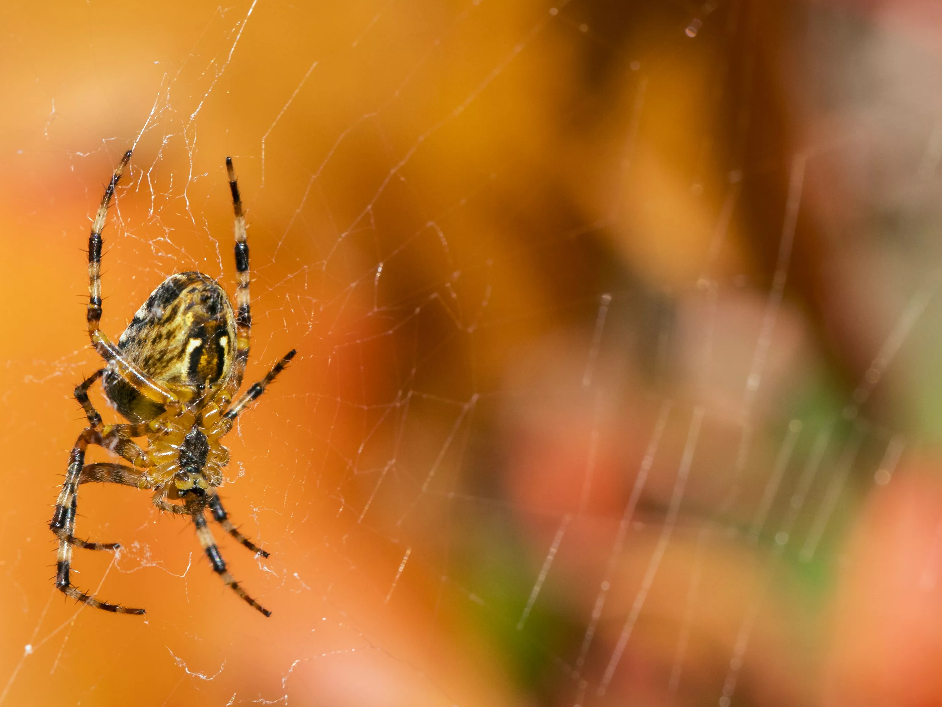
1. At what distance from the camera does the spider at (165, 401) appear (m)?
0.114 m
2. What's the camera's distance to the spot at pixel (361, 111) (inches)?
4.5 in
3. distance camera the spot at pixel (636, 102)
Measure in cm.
12.6 cm
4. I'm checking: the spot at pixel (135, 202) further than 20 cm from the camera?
No
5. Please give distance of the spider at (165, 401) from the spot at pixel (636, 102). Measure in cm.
4.3 cm
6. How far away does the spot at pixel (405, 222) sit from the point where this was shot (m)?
0.118 m
